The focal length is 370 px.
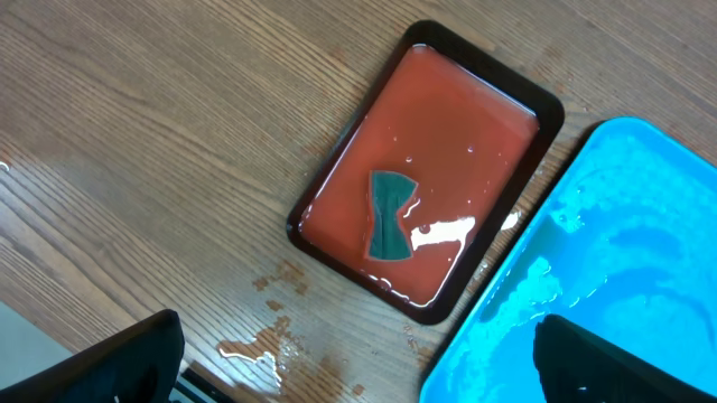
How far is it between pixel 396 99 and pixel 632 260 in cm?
31.9

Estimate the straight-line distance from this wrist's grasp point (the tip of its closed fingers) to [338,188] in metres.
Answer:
0.308

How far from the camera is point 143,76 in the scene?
403 mm

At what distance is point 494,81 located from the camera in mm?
398

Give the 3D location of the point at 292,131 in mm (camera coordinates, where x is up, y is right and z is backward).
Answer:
(79, -75, -404)

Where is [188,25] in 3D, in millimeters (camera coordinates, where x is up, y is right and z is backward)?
(200, -194, -407)

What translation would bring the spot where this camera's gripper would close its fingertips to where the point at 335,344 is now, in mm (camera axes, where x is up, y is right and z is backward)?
(-120, -26, -299)

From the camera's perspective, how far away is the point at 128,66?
40.3 cm

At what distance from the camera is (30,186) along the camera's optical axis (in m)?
0.394

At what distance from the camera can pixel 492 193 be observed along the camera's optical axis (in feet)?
1.321

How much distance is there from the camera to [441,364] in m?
0.390

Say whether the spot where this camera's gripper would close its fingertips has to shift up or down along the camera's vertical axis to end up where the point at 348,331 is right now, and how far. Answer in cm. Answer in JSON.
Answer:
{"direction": "down", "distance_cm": 10.7}

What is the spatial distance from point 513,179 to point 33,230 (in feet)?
1.732

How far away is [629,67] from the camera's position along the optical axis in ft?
1.362

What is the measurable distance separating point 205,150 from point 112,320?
0.685 ft

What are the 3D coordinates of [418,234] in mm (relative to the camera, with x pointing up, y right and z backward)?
(-35, 63, -398)

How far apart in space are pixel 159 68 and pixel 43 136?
14.7 centimetres

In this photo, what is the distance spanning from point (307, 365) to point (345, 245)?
0.446 ft

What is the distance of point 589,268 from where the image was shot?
1.314 feet

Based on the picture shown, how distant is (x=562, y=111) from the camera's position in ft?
1.194

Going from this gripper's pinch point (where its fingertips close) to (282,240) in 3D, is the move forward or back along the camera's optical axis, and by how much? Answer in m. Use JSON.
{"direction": "forward", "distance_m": 0.303}

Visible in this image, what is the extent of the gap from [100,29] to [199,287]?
310 millimetres
